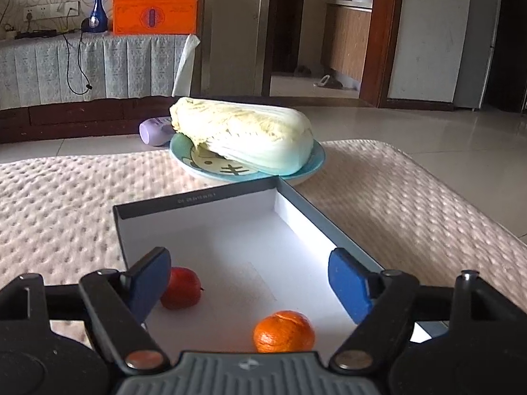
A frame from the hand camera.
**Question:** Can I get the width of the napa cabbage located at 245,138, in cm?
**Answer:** 7.6

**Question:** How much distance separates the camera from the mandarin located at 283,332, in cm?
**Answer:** 20.6

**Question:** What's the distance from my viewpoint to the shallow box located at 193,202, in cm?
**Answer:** 34.1

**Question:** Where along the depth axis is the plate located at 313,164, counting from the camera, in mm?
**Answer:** 450

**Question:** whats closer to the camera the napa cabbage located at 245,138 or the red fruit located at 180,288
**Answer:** red fruit

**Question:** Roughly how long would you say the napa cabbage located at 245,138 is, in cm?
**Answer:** 19.2

